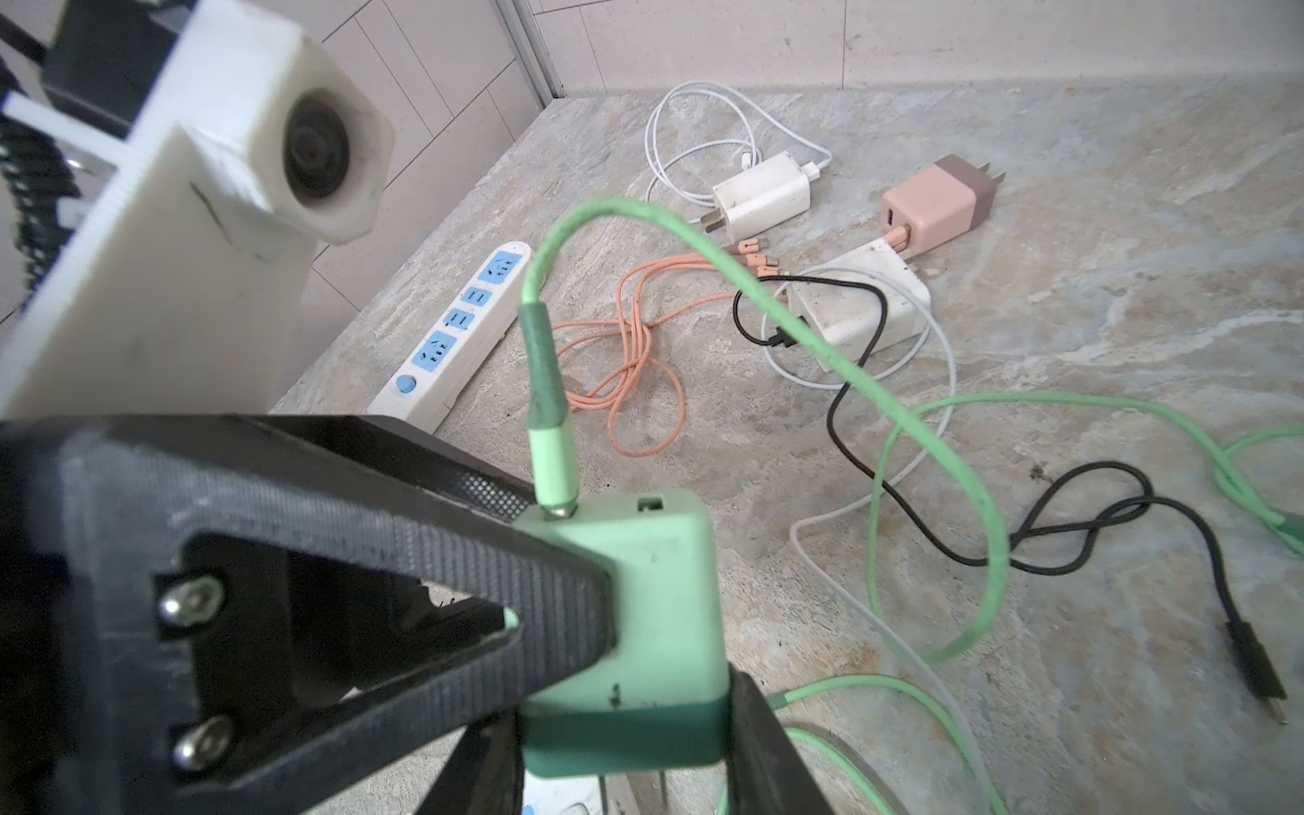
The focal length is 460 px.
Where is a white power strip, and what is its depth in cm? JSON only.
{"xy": [418, 394], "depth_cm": 35.8}
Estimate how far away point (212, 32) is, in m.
0.07
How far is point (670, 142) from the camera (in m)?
0.46
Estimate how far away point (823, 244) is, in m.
0.32
